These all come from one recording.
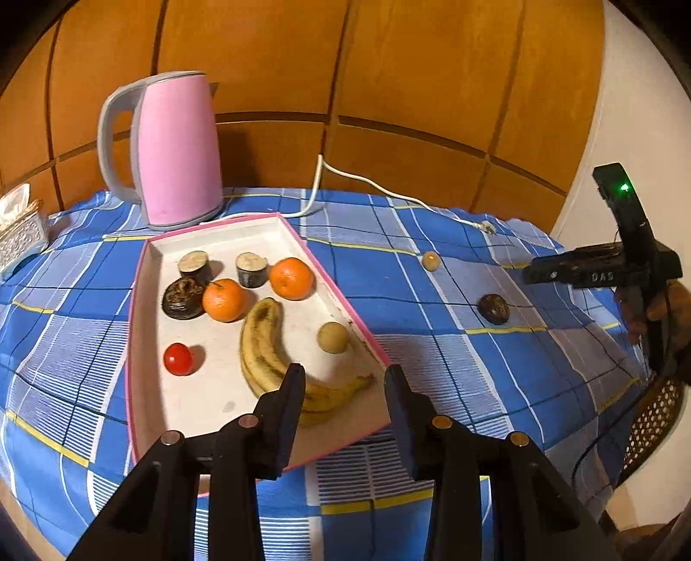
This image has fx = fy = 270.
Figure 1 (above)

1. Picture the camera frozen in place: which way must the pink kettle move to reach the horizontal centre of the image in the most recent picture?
right
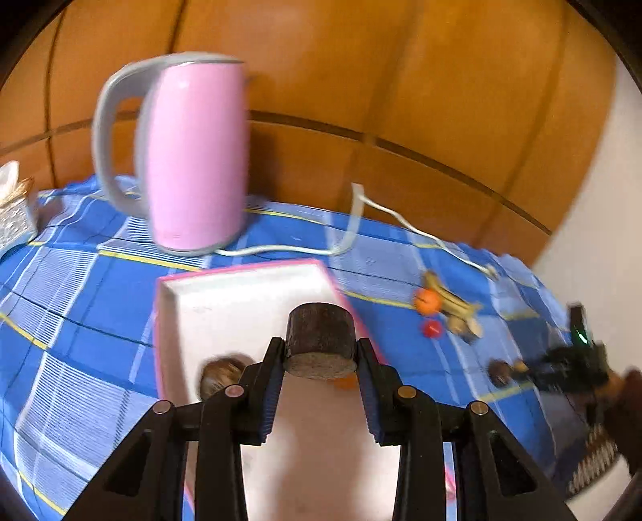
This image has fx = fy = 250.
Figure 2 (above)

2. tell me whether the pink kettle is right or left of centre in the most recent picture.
left
